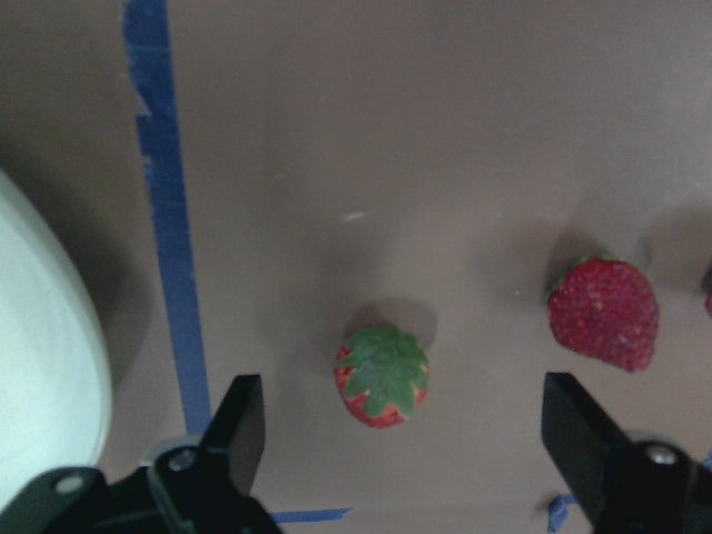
(1) the camera and the spot at pixel column 350, row 226 less than 9.3 inches apart?
Solution: Yes.
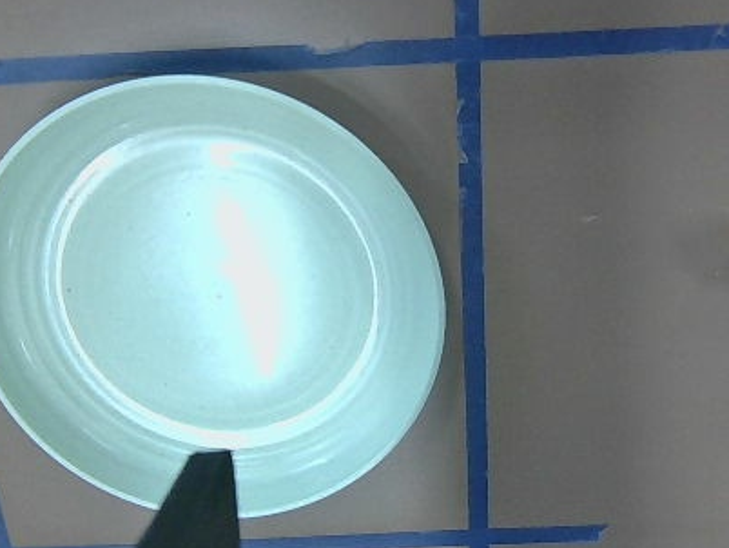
(2) the camera and the spot at pixel column 695, row 472 less than 7.4 inches apart?
Solution: No.
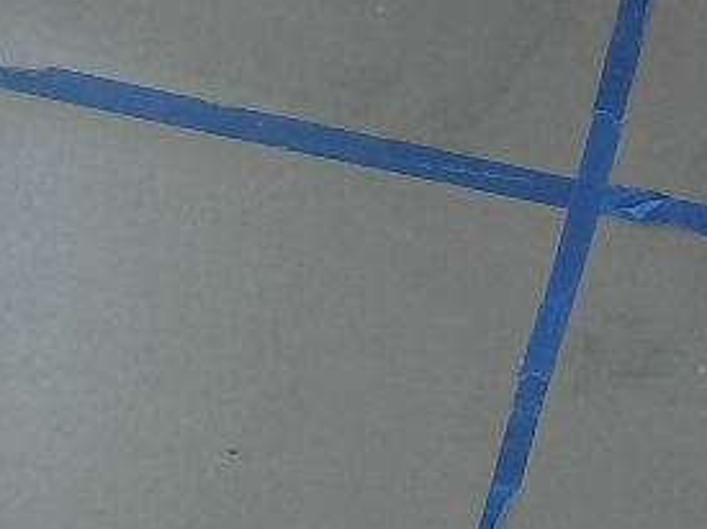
(3) the camera and the spot at pixel column 29, row 193 less than 20 inches apart?
Solution: Yes.
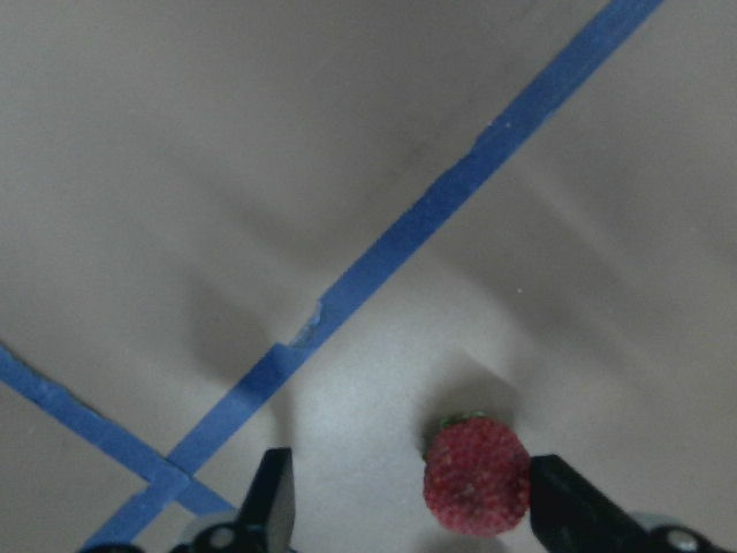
(4) the camera and the spot at pixel column 71, row 67 less than 9 inches apart?
Solution: Yes.
